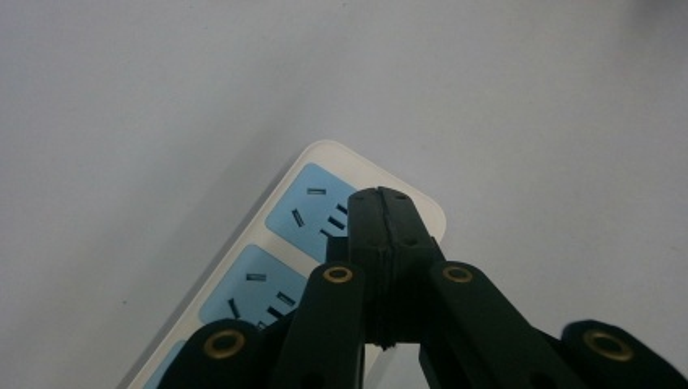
Question: At what distance from the camera does the surface at column 435, row 269 appear?
Answer: 2.7 inches

Question: At what distance from the camera does the surface at column 5, row 151 appear?
Answer: 6.9 inches

Question: At what distance from the camera does the surface at column 424, row 57 appear?
Answer: 8.2 inches

